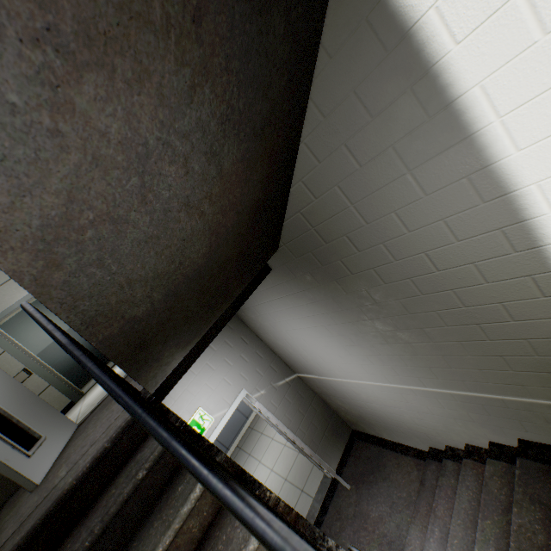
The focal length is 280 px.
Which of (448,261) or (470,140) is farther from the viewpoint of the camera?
(448,261)

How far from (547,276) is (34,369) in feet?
24.1

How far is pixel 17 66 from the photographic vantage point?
474 millimetres

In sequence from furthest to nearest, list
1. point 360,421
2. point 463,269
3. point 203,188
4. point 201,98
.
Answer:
point 360,421 → point 463,269 → point 203,188 → point 201,98

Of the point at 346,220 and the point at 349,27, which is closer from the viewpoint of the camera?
the point at 349,27

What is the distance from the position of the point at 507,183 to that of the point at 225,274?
152 cm

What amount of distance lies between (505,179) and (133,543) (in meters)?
2.43

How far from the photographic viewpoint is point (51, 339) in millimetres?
8391

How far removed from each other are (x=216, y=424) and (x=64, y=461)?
190cm

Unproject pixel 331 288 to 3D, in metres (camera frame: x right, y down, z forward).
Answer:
(0.51, 0.12, 2.49)

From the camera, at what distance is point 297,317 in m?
3.21

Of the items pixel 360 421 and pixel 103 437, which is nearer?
pixel 103 437

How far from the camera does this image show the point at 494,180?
50.3 inches

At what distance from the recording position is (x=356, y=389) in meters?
3.65

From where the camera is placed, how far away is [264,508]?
0.56 m

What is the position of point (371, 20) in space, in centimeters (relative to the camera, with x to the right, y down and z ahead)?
(40, -106, 114)

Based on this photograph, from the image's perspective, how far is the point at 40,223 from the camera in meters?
0.64

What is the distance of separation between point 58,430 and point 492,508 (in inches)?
157

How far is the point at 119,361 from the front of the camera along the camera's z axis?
1.22 meters

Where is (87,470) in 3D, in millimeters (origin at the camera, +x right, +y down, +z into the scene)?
(-1059, 1098, 1551)

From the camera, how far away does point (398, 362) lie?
8.89 feet

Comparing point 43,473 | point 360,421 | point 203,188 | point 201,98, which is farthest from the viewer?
point 360,421

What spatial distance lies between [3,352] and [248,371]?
15.6ft
